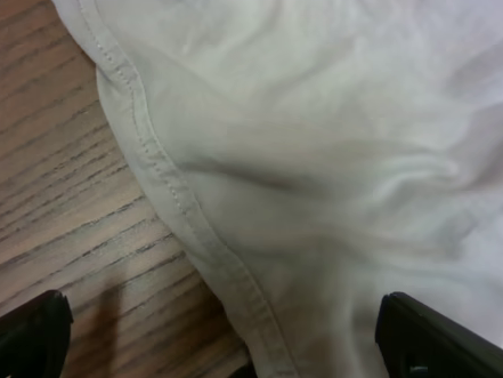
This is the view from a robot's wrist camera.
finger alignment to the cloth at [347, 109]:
0.046 meters right, 0.036 meters up
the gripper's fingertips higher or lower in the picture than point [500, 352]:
higher
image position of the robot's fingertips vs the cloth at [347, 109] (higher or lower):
lower
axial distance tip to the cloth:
0.065 meters
